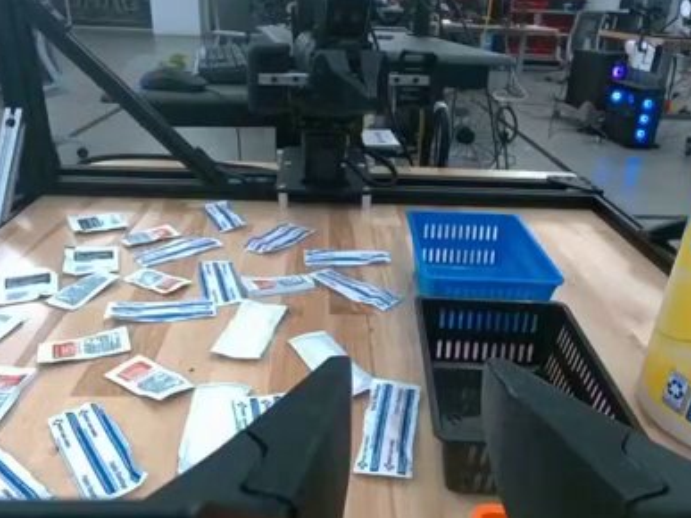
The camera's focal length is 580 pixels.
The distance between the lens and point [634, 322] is 19.9in.
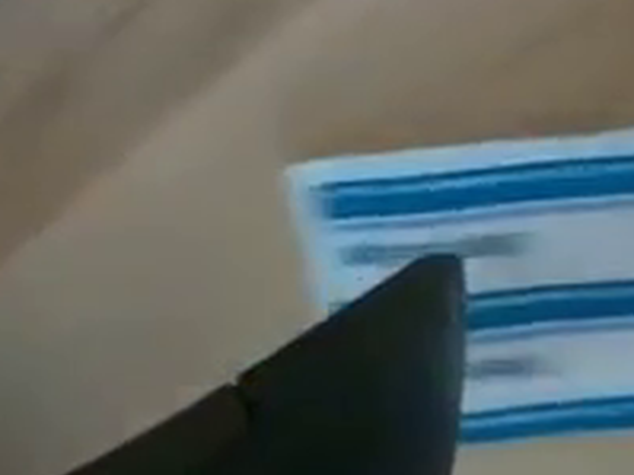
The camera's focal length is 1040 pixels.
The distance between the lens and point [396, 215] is 5.5in.
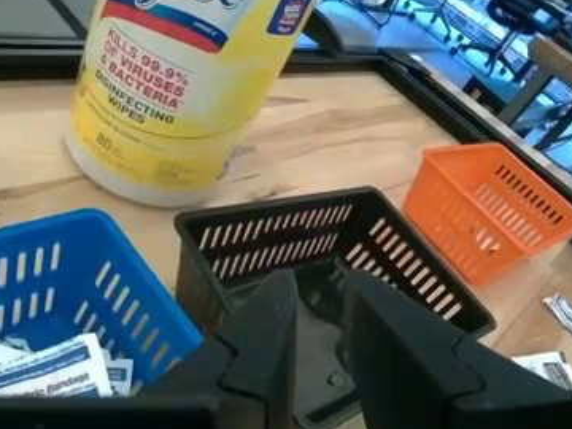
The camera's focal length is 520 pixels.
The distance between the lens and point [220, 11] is 9.5in.
